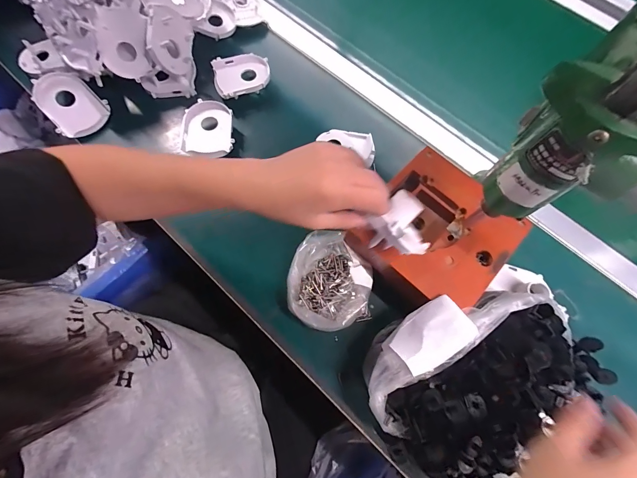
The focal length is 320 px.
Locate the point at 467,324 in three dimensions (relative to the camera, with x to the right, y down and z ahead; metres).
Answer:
(0.142, 0.081, 0.303)

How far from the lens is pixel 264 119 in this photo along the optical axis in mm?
479

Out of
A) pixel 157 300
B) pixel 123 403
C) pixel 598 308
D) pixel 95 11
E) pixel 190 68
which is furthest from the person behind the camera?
pixel 598 308

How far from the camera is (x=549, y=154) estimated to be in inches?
7.50

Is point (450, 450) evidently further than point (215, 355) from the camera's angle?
No

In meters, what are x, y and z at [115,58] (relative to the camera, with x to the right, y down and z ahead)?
(-0.273, -0.243, 0.430)

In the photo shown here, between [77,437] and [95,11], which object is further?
[95,11]

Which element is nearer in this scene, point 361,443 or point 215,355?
point 215,355

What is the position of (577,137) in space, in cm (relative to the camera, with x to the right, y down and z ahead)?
(14.1, -5.5, 17.3)

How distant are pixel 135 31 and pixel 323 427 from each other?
0.63 m

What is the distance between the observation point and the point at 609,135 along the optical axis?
0.16 meters

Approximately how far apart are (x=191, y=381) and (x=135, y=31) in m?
0.44

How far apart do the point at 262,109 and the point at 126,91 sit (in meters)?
0.20

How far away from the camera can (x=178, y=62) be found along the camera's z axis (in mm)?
456

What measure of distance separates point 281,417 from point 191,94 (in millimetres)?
527

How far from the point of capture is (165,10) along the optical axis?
422 millimetres

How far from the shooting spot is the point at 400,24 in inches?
29.90

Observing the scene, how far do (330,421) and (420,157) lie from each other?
1.387 feet

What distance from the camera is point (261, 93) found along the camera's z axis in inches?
19.11

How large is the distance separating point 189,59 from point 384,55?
1.828ft

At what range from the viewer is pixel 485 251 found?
0.34 meters

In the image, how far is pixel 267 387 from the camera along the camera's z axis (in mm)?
534

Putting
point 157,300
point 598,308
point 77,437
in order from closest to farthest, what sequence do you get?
point 77,437 < point 157,300 < point 598,308
